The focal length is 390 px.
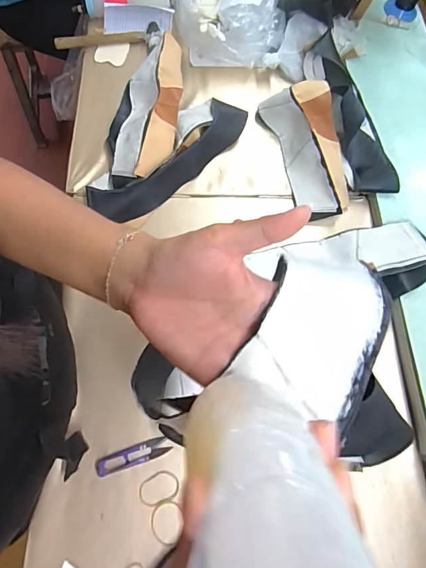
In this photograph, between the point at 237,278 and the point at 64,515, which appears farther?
the point at 64,515

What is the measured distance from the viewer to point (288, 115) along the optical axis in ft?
2.151

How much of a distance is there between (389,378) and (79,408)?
0.448 m

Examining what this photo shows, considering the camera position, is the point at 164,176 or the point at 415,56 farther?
the point at 415,56

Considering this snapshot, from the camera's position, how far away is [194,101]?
2.241ft

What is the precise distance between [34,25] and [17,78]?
0.874 feet

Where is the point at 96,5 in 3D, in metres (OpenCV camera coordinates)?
(-0.247, -0.586, 0.677)

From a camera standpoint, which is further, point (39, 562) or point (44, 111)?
point (44, 111)

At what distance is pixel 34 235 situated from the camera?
304mm

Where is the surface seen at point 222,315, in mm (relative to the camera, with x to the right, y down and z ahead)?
(4, 13, 268)

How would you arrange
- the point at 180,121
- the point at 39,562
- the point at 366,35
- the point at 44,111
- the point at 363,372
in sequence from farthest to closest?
1. the point at 44,111
2. the point at 366,35
3. the point at 180,121
4. the point at 39,562
5. the point at 363,372

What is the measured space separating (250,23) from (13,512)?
77.3cm

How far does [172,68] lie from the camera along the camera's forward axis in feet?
2.103

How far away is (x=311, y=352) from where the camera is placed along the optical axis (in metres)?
0.273

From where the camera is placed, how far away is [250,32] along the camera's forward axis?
2.124ft

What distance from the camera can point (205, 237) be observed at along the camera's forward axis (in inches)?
9.57

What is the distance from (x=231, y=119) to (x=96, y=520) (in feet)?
2.012

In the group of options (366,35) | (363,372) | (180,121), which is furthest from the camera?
(366,35)

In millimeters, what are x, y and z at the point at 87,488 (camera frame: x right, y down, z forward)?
(-173, 249, 614)

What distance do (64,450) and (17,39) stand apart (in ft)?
3.224

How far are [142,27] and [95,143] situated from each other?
296 millimetres

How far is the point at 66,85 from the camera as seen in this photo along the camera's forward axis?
910mm

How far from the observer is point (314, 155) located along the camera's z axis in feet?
2.104
